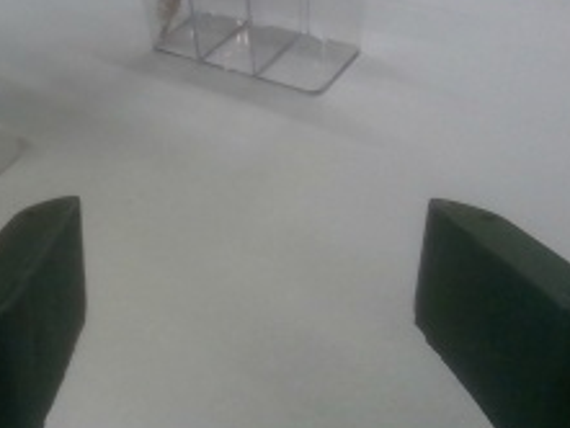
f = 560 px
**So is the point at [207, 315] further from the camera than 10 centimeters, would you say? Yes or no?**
Yes.

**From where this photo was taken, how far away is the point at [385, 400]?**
20.0 centimeters.

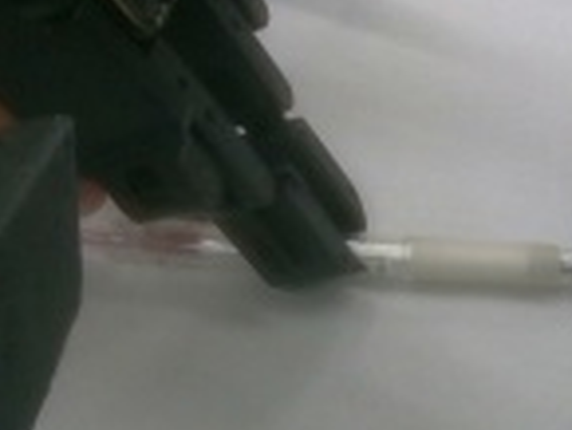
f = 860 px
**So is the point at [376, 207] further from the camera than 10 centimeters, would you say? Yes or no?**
Yes.

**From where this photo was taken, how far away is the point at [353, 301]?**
23.6 centimeters.

